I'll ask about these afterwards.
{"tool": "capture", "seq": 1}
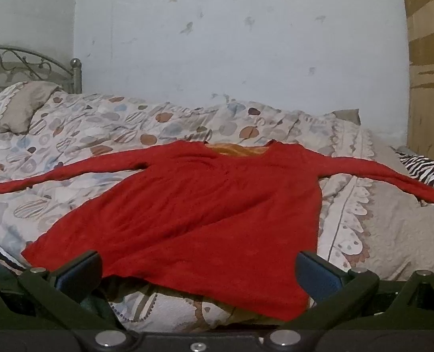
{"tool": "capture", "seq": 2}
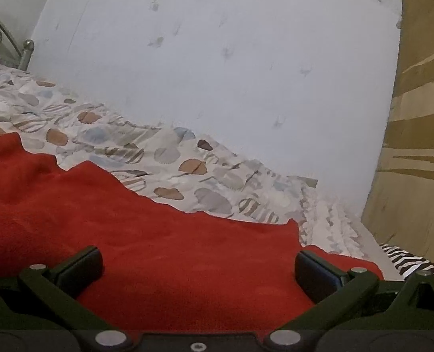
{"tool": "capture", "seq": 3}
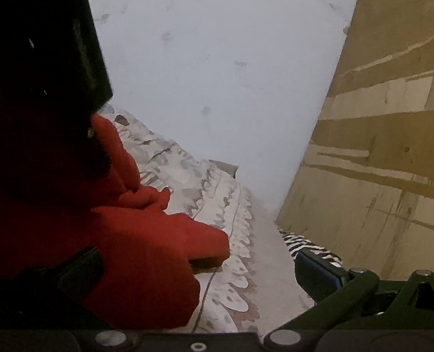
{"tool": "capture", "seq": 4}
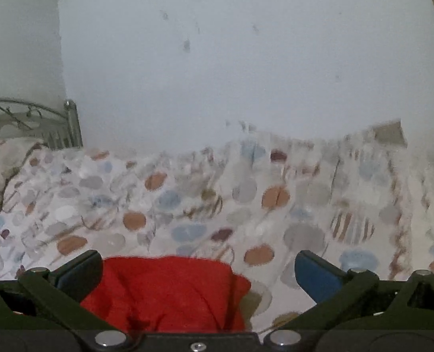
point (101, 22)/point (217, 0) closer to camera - Point (217, 0)
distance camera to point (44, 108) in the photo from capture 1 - 104.4 cm
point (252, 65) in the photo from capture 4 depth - 140.6 cm
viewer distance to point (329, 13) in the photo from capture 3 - 156.7 cm
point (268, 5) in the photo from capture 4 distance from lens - 129.3 cm
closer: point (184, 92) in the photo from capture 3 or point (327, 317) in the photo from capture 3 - Point (327, 317) in the photo from capture 3
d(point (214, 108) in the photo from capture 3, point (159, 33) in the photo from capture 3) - 52.4 cm
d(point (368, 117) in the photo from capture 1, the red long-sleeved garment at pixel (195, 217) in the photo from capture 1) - 152.1 cm
